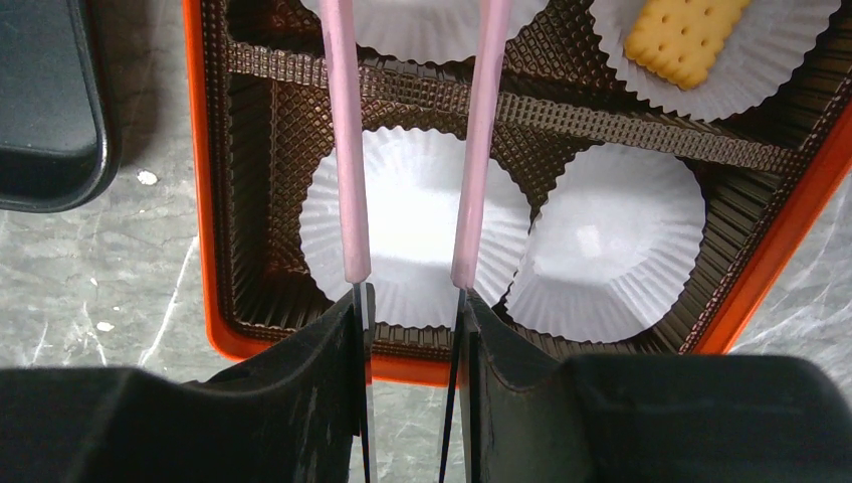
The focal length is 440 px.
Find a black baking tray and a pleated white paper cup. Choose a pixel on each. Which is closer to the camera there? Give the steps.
Black baking tray: at (57, 140), depth ~ 18.0 cm
Pleated white paper cup: at (608, 262), depth ~ 21.2 cm
Depths: 18.0 < 21.2
Answer: black baking tray
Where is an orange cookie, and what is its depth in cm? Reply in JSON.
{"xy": [681, 27], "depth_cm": 15.0}
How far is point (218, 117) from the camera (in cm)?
13.0
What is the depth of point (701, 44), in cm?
15.4
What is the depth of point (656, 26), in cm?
15.0
